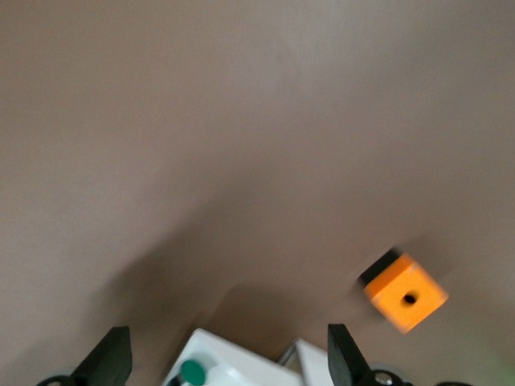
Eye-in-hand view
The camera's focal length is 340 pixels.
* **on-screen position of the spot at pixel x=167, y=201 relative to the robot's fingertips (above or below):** above
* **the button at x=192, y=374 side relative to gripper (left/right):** left
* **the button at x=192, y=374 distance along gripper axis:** 28.2 centimetres
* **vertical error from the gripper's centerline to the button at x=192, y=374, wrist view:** 20.6 centimetres down
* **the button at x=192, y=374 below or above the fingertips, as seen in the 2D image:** below
